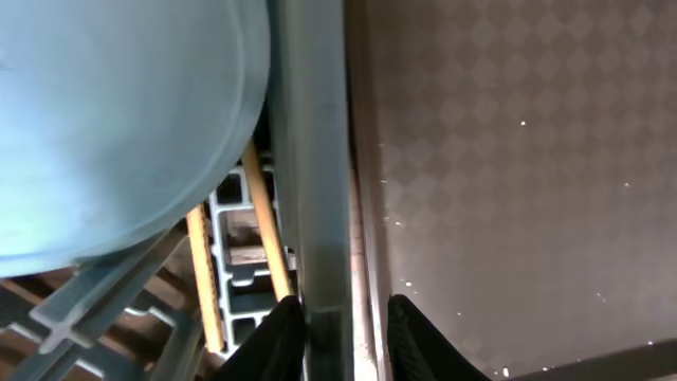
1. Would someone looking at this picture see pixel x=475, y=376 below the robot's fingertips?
Yes.
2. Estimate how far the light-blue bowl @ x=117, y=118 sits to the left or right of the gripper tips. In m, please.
Left: 0.043 meters.
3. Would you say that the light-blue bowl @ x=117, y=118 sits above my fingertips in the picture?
Yes.
